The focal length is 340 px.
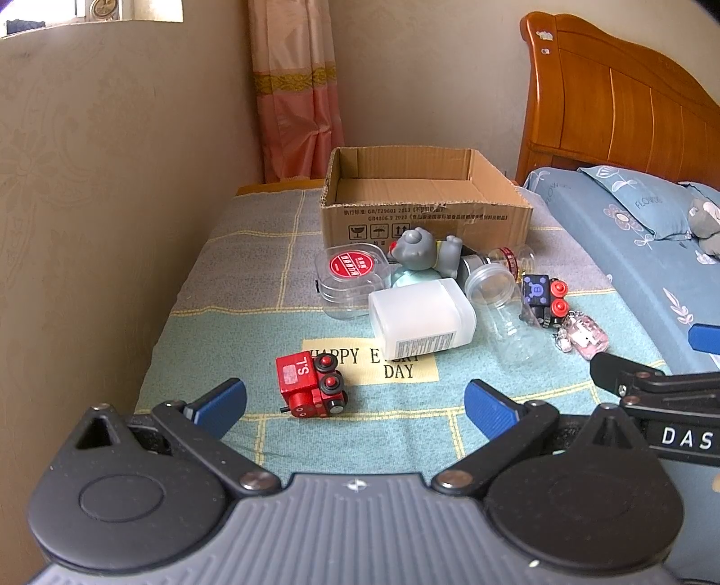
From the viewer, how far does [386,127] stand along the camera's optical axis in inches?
44.04

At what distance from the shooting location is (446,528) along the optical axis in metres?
0.05

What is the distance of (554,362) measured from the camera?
28.3 cm

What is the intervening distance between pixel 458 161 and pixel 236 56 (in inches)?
23.86

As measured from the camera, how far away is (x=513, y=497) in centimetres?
5.1

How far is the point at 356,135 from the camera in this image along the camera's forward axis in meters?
1.14

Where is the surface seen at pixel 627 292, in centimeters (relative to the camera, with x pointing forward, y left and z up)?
(58.2, -61.6, 2.3)

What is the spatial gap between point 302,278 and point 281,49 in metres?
0.68

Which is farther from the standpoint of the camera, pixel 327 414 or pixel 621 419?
pixel 327 414

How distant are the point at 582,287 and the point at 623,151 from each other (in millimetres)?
1112

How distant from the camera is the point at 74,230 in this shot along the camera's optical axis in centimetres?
25.0

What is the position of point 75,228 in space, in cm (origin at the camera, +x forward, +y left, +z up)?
(25.2, 29.5, 7.7)

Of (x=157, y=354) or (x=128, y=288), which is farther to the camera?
(x=128, y=288)

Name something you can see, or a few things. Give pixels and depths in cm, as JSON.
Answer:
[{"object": "cardboard box", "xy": [425, 212], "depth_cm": 35.5}, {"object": "red toy train", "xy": [312, 383], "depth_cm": 24.6}, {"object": "white bottle", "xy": [421, 317], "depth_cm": 27.9}]

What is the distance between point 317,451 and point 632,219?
3.542ft

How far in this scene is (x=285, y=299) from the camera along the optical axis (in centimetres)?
35.9

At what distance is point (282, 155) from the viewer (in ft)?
2.92

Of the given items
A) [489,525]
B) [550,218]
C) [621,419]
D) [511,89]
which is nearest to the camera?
[489,525]
